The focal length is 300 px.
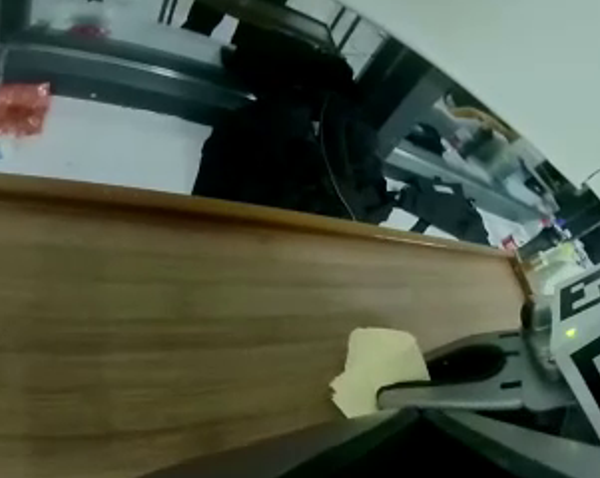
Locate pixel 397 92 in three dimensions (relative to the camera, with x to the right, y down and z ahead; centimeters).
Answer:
(20.0, -33.8, 62.8)

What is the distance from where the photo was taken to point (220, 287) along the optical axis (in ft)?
0.66

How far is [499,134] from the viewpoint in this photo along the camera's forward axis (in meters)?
1.20

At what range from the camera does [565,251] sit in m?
0.90

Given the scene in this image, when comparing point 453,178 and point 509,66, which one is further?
point 453,178

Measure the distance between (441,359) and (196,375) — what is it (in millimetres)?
164

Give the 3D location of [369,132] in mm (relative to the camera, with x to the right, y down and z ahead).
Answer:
(140, -234, 630)

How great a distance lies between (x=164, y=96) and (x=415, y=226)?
0.69 metres

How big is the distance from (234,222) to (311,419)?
14.3 centimetres

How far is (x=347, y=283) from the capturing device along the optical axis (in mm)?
240

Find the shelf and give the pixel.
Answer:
(128,341)

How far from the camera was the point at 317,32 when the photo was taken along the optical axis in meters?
1.19

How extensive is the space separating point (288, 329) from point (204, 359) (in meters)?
0.06

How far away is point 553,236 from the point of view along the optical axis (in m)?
0.87

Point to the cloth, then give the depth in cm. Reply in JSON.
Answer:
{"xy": [379, 371], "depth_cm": 18.8}

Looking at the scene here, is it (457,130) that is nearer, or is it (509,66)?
(509,66)

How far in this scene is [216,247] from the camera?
0.21 meters

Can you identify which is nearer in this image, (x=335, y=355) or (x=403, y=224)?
(x=335, y=355)

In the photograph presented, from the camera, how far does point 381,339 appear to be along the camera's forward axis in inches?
7.68
